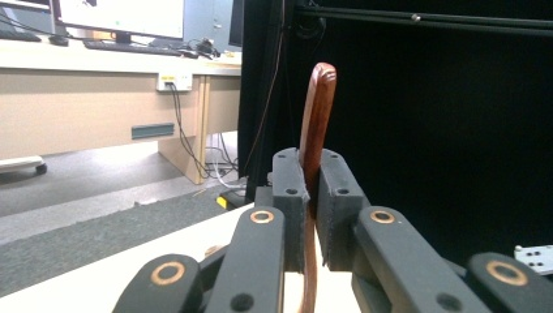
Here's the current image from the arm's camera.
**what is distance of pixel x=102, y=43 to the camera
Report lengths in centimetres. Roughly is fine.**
138 centimetres

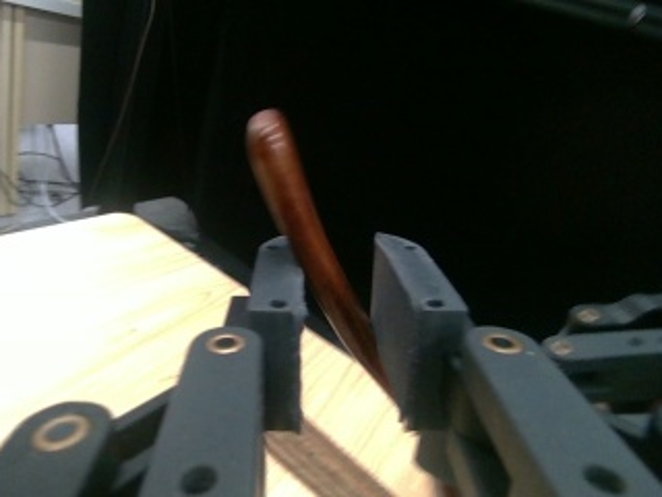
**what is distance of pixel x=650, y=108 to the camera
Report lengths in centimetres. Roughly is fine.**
86 centimetres

